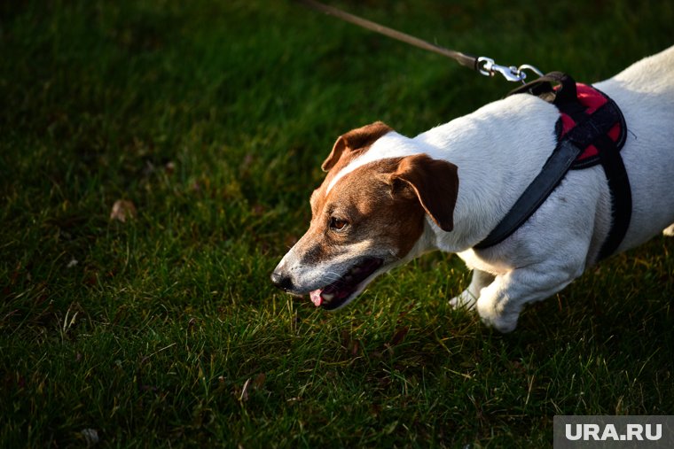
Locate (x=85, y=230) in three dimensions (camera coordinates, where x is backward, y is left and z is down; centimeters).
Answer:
(-412, 158, 4)

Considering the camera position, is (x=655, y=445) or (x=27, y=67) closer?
(x=655, y=445)

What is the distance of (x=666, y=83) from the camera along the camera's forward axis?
336 cm

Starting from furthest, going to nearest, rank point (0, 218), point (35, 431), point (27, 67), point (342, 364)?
point (27, 67) → point (0, 218) → point (342, 364) → point (35, 431)

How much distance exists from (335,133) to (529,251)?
2.30m

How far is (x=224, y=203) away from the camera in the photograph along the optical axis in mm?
4355

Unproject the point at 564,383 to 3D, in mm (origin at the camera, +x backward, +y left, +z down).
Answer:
(-3168, -1097, 770)

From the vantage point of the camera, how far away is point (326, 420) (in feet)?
9.77

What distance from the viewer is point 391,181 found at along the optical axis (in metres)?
2.90

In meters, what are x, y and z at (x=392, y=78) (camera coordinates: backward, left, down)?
(-5.62, -0.47, -1.25)

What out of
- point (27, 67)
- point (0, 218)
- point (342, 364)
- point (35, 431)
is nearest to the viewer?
point (35, 431)

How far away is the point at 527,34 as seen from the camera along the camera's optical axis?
6.34 meters

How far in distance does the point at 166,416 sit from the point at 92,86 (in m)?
3.18

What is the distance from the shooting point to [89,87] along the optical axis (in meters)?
5.14

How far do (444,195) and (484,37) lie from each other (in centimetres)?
383

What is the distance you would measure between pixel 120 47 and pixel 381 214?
3.76 m

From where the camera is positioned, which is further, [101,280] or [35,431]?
[101,280]

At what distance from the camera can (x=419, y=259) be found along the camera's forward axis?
13.2 feet

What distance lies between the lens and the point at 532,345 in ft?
11.4

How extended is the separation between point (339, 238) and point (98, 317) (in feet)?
4.68

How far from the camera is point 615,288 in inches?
148

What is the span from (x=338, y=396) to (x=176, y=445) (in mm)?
756

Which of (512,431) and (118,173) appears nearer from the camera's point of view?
(512,431)
